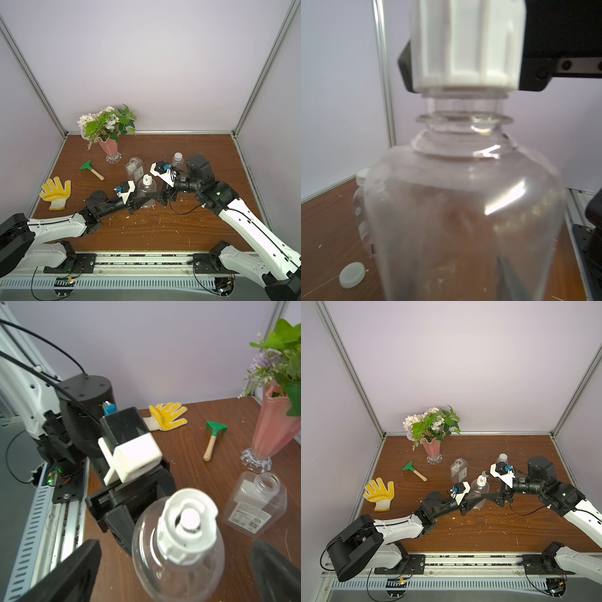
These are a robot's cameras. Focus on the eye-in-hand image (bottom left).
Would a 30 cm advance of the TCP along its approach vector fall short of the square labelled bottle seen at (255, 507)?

nope

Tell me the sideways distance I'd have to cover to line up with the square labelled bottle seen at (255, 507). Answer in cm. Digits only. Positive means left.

-16.1

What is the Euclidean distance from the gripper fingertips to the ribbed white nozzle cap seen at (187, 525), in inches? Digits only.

1.0

